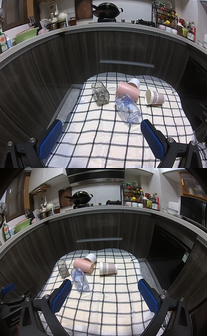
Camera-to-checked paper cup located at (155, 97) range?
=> In camera coordinates, the checked paper cup located at (155, 97) has a depth of 38cm.
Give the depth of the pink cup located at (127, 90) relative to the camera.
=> In camera coordinates, the pink cup located at (127, 90) has a depth of 42cm.
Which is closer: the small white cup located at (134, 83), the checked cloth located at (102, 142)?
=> Of the small white cup located at (134, 83) and the checked cloth located at (102, 142), the shallower in depth is the checked cloth.
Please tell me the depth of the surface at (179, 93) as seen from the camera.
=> The surface at (179, 93) sits 89cm from the camera.
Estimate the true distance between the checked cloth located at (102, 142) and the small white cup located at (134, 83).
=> The checked cloth located at (102, 142) and the small white cup located at (134, 83) sit about 31cm from each other.
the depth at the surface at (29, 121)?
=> In camera coordinates, the surface at (29, 121) has a depth of 49cm.
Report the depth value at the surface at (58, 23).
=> The surface at (58, 23) has a depth from the camera of 109cm.
